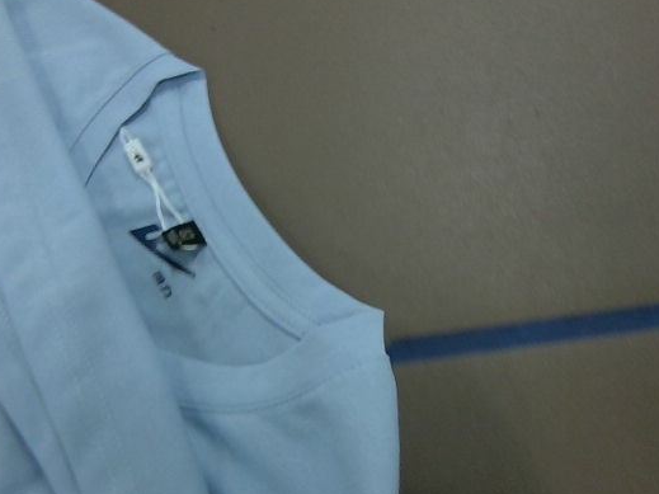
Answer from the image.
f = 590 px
distance camera the spot at <519, 140>
Give it in inches. A rough figure will do. Format: JSON
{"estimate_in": 10}
i need the depth for the spot at <180, 269>
Give it in inches. A rough figure will do. Format: JSON
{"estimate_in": 10}
As seen in the photo, which lies farther from the camera: the spot at <323, 466> or the spot at <20, 104>? Format: JSON
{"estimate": "spot at <20, 104>"}
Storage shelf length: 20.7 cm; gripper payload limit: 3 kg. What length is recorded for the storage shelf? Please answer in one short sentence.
The recorded length of the storage shelf is 20.7 cm.
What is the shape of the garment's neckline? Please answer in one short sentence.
The neckline is rounded.
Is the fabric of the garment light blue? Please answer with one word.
Yes
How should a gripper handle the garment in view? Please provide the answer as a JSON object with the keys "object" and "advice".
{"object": "garment", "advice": "Pinch a fold of the fabric gently and lift slowly, without pulling on the attached tag."}
